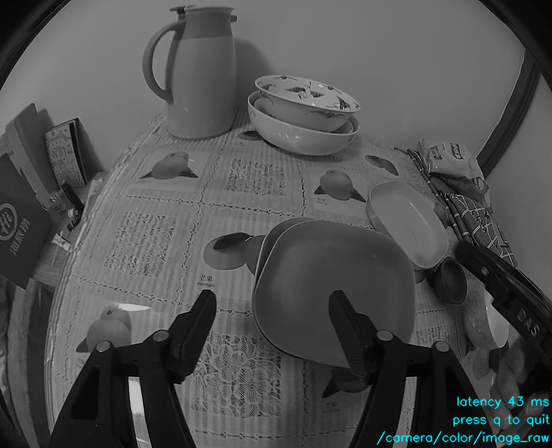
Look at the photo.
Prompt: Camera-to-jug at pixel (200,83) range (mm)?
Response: 237 mm

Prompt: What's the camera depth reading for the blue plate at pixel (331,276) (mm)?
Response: 205 mm

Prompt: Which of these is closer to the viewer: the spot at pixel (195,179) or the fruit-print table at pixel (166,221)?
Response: the fruit-print table at pixel (166,221)

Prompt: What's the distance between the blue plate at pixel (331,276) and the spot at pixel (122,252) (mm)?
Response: 226 mm

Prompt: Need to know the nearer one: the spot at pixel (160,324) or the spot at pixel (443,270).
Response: the spot at pixel (160,324)

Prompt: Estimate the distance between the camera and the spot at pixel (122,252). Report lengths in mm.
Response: 192 mm

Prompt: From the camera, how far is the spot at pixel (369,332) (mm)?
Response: 76 mm

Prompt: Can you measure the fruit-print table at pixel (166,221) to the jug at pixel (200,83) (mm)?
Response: 211 mm

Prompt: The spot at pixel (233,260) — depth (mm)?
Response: 212 mm

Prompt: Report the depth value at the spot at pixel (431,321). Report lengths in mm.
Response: 205 mm

